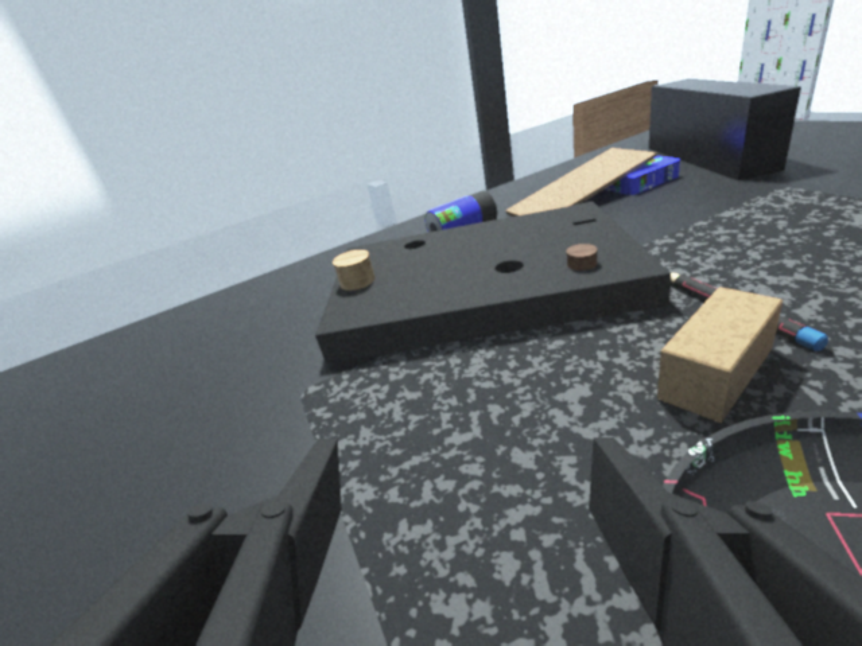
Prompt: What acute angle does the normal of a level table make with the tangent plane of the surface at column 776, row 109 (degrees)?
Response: 0

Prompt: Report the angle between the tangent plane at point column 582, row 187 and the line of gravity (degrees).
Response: 81

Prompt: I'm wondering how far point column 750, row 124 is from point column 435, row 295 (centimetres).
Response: 33.1

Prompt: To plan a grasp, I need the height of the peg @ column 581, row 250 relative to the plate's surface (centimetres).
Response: 1.0

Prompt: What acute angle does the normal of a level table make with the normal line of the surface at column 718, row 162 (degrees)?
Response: 90

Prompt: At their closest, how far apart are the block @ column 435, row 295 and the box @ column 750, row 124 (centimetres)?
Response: 15.2

